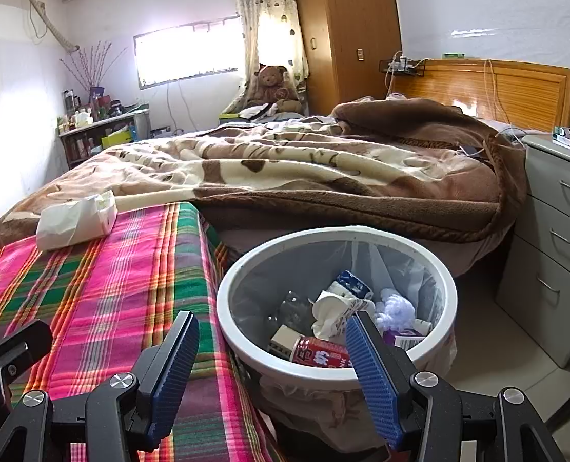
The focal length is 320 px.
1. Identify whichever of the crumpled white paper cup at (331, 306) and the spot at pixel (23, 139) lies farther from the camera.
The spot at pixel (23, 139).
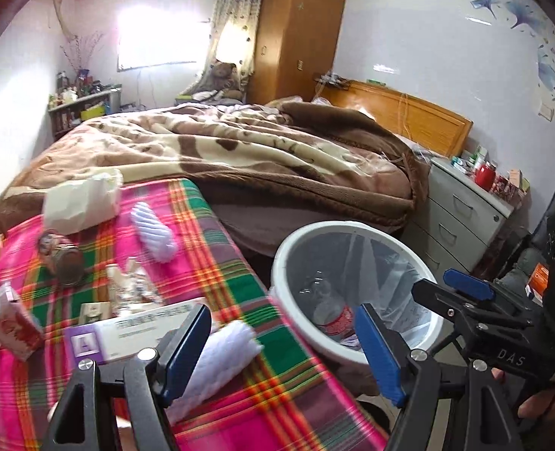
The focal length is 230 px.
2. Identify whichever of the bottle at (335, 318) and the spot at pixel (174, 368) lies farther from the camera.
The bottle at (335, 318).
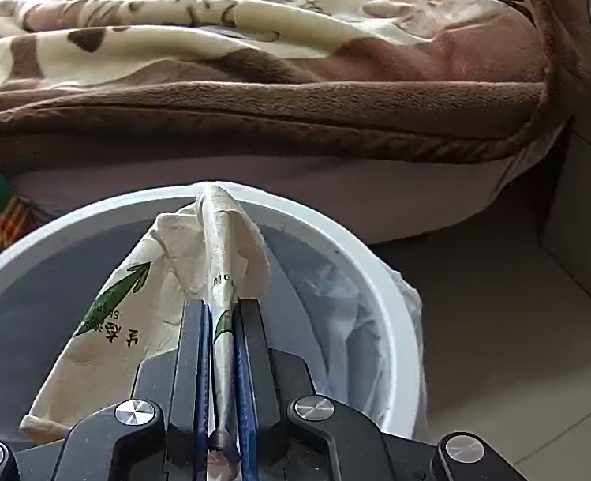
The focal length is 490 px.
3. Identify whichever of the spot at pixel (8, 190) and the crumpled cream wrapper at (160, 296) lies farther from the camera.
The spot at pixel (8, 190).
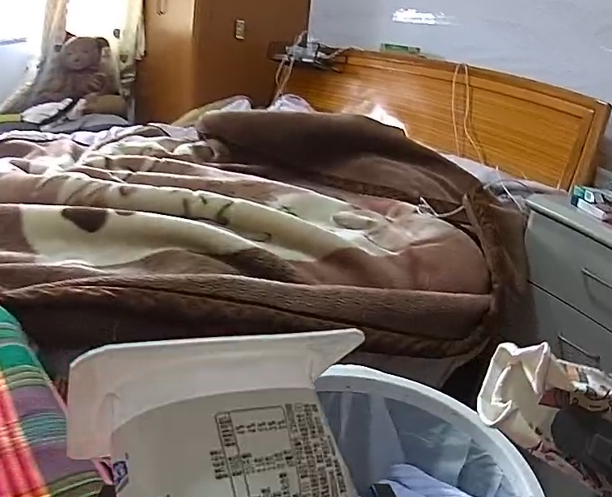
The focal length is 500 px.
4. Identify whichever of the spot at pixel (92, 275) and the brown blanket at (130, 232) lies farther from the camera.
The brown blanket at (130, 232).
